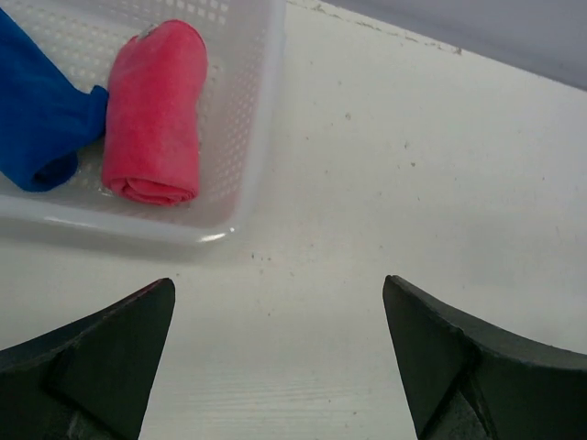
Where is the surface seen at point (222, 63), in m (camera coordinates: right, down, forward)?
(-0.087, -0.180, 0.402)

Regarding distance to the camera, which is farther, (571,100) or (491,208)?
(571,100)

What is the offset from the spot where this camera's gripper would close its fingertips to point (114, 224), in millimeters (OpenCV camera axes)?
(-119, -24, 95)

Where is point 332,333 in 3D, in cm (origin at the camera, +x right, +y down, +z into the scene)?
(3.6, 12.2, 39.4)

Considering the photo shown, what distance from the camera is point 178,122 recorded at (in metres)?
0.30

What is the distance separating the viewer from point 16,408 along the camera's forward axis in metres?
0.06

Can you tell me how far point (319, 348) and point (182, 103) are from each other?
28.0 cm

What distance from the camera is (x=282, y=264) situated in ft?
1.27

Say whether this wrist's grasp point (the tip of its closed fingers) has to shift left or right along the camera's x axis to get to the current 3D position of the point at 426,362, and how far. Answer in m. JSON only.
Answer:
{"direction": "right", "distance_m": 0.045}

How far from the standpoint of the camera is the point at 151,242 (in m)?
0.35

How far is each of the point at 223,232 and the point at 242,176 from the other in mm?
49

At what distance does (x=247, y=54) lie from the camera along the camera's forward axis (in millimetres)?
347

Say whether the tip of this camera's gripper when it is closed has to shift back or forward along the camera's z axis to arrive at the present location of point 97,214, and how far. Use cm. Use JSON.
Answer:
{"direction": "forward", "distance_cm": 9.2}

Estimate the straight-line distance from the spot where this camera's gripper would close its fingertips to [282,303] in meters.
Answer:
0.24

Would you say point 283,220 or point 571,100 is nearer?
point 283,220

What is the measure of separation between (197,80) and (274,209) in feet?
0.50

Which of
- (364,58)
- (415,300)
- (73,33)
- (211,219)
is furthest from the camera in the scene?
(364,58)

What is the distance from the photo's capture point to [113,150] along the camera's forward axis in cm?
28.2

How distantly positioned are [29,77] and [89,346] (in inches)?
11.47

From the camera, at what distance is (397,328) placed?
13.1 cm

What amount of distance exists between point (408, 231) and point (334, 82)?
211mm

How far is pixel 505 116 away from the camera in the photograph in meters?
0.55

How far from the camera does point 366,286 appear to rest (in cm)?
41.8

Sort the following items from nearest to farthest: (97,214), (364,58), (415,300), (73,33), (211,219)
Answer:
(415,300) < (97,214) < (211,219) < (73,33) < (364,58)

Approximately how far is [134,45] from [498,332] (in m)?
0.36

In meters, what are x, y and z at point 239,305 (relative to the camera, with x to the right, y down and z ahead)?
(-0.061, 0.085, 0.365)
